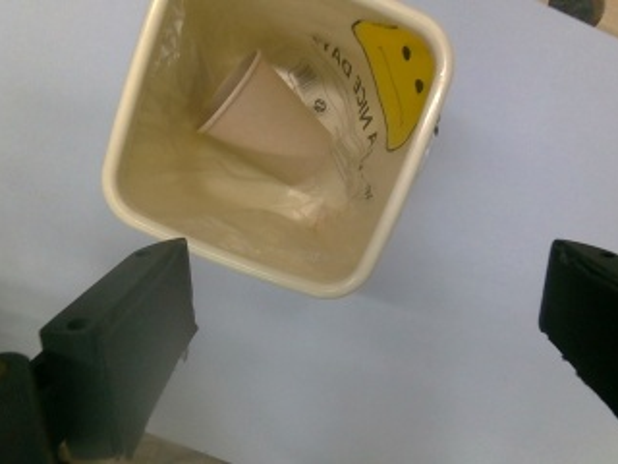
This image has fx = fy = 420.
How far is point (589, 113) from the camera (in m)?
0.356
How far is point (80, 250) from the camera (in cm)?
37.6
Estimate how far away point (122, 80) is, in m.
0.352
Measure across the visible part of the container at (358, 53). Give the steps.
True size ≈ 15.7 cm
Edge pixels: (128, 79), (418, 168)
Size in pixels = √((418 - 128)² + (168 - 79)²) = 303 px
